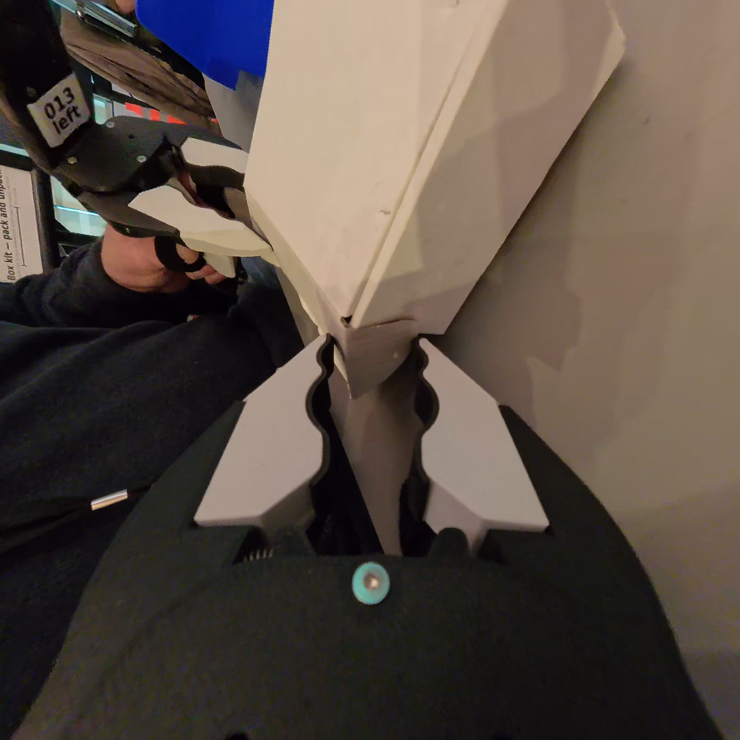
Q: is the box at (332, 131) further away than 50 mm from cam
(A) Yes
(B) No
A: A
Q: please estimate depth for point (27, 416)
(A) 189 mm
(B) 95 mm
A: A
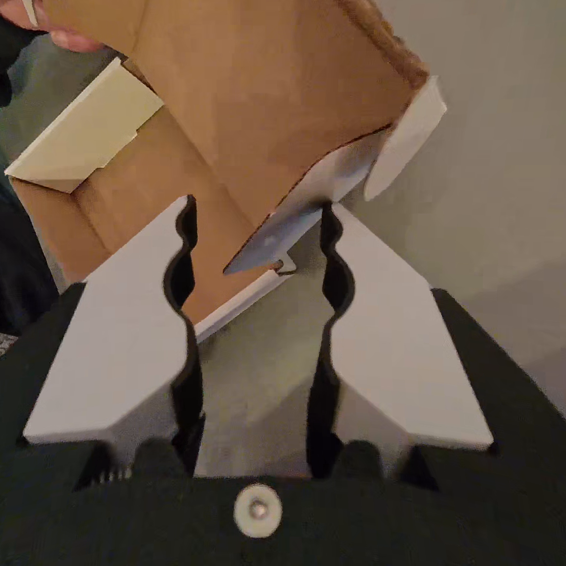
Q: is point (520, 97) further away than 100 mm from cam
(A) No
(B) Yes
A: B
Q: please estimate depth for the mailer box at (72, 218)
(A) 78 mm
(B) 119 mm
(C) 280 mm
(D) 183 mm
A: C
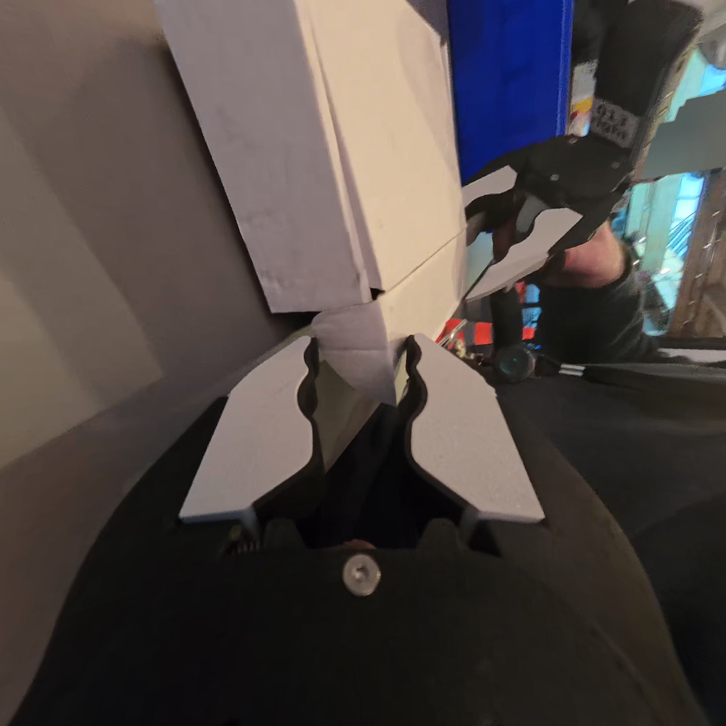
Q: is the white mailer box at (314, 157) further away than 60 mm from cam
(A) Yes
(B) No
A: A
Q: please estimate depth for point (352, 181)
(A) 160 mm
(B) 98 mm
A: B
